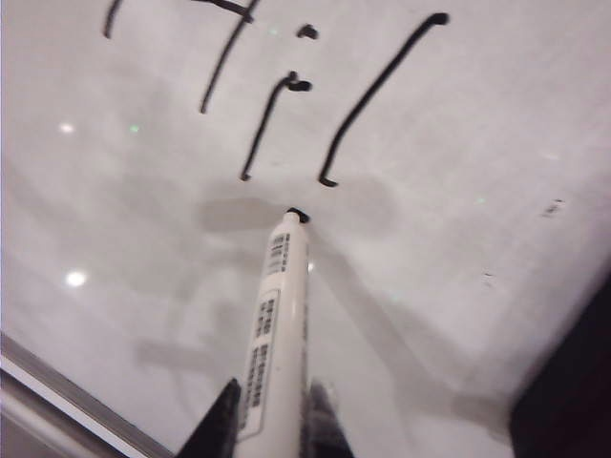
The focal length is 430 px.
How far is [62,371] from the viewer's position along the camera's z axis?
0.935 ft

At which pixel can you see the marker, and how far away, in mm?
(279, 315), 109 mm

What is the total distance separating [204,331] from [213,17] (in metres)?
0.149

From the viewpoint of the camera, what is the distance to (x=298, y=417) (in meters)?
0.084

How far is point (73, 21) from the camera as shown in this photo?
174mm

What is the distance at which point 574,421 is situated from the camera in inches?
6.02

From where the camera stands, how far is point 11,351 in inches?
11.42

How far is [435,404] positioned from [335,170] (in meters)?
0.118

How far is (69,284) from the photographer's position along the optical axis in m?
0.243

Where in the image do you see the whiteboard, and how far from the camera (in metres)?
(458,247), 0.167 metres

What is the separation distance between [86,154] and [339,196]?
119 mm

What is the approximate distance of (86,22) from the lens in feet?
0.565

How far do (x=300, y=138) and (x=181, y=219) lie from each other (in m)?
0.071

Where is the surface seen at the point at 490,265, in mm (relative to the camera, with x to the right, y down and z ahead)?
(68, 15, 166)

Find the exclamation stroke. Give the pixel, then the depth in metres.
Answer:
(373, 89), 0.152 metres

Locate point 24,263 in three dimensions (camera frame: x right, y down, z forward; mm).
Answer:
(-162, 21, 247)

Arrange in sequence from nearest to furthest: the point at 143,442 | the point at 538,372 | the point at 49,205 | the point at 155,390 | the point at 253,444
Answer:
the point at 253,444, the point at 538,372, the point at 49,205, the point at 155,390, the point at 143,442

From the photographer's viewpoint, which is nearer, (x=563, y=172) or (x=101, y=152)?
(x=563, y=172)

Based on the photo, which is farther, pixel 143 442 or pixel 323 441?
pixel 143 442

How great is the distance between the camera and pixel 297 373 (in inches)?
3.71
